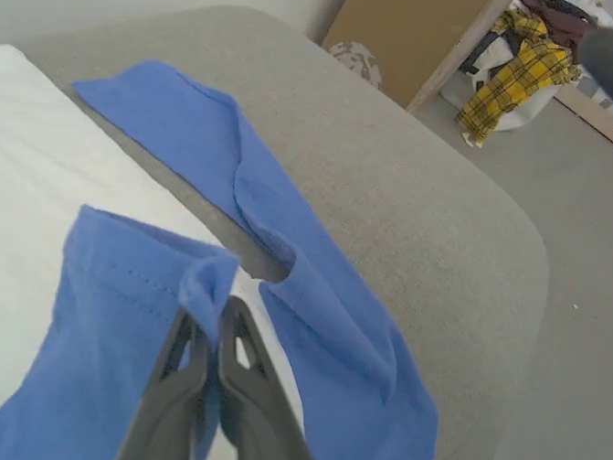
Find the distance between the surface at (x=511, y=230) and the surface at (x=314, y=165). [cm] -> ~22.4 cm
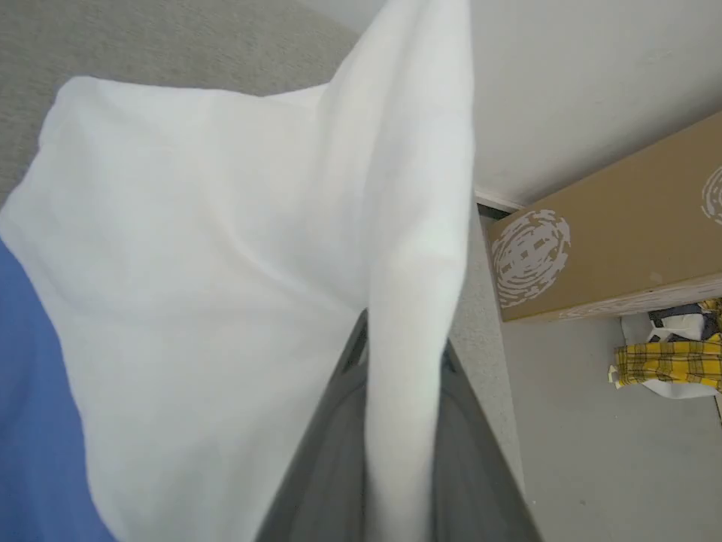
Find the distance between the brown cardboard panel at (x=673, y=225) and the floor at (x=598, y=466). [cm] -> ~68.0 cm
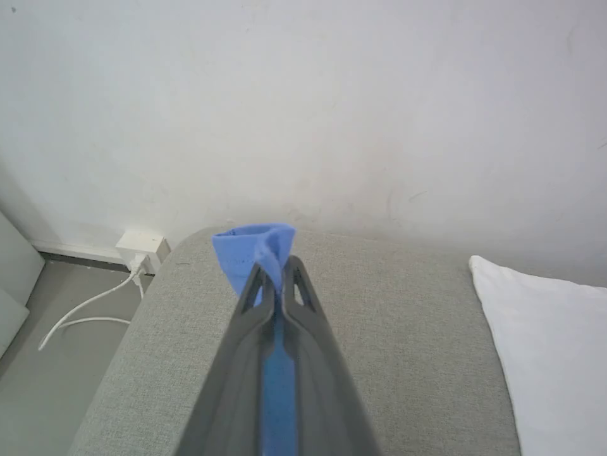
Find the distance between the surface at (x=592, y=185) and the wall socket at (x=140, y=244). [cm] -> ~80.3 cm
